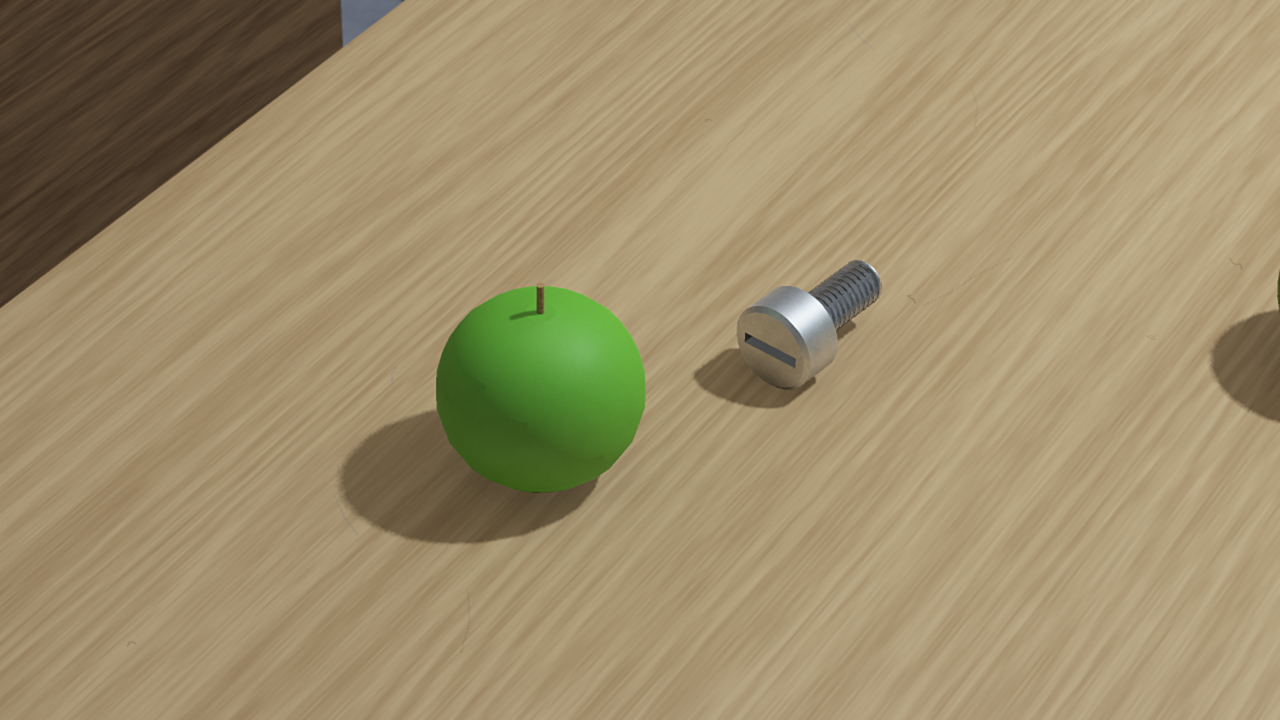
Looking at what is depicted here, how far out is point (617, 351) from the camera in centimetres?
95.8

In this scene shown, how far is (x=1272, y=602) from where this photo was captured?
0.95m

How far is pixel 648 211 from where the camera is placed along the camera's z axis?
1103 mm

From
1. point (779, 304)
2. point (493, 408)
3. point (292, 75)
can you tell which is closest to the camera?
point (493, 408)

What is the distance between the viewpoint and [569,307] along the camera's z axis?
3.153 feet

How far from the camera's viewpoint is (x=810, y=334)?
100.8 centimetres

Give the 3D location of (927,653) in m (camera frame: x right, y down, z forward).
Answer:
(0.084, 0.086, 0.929)

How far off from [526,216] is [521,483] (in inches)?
6.39

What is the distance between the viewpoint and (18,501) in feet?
3.20

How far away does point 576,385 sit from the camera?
37.24 inches

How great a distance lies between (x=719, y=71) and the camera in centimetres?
117.4

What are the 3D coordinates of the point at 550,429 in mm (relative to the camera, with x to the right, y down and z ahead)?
(-27, 21, 946)

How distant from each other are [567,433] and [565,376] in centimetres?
1.7

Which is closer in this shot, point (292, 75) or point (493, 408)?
point (493, 408)

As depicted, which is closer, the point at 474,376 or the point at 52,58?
the point at 474,376

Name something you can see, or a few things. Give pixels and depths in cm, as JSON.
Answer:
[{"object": "bolt", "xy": [803, 325], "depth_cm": 100.8}]

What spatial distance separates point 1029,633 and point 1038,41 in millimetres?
328

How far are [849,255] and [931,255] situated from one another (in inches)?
1.11
